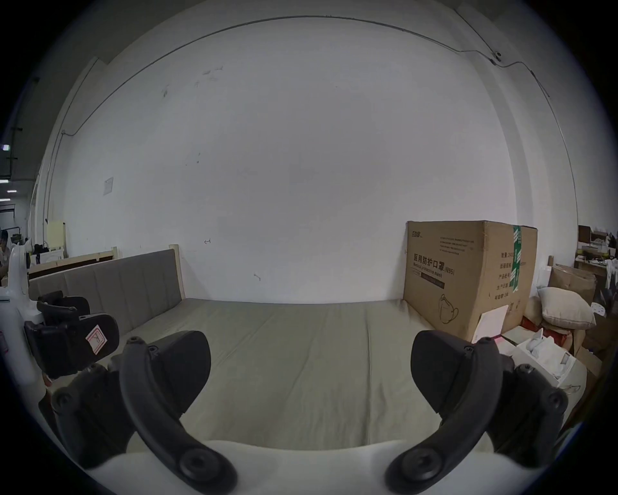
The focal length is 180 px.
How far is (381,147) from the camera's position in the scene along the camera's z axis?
3.131 ft

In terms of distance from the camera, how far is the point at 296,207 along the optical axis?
3.333ft

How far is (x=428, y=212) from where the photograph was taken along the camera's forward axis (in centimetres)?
99.2

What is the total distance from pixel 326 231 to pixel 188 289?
1022 millimetres

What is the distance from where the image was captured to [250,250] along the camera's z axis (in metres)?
1.05

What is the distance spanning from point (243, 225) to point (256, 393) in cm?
87.5

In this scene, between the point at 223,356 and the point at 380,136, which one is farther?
the point at 380,136

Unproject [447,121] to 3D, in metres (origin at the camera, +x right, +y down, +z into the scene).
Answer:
(1.054, -0.959, 0.894)

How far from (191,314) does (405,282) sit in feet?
4.25

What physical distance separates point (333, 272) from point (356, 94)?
118.1 cm

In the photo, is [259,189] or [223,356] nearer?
[223,356]

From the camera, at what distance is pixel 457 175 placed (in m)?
0.95

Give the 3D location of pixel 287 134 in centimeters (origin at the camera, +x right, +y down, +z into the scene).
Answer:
(-12.9, -68.0, 96.4)

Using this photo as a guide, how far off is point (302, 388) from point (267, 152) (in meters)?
1.14

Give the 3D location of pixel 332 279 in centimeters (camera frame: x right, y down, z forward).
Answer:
(14.1, 18.8, 105.6)

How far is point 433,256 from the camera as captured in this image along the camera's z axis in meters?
0.76

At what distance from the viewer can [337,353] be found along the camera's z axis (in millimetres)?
590

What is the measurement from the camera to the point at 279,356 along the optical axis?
0.57 metres

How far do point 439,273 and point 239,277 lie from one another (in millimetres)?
1097

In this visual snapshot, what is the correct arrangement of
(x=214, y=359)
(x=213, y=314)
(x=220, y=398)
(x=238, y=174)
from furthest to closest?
(x=238, y=174) → (x=213, y=314) → (x=214, y=359) → (x=220, y=398)

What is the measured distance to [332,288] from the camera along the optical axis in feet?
3.48

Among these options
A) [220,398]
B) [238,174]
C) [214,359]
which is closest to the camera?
[220,398]
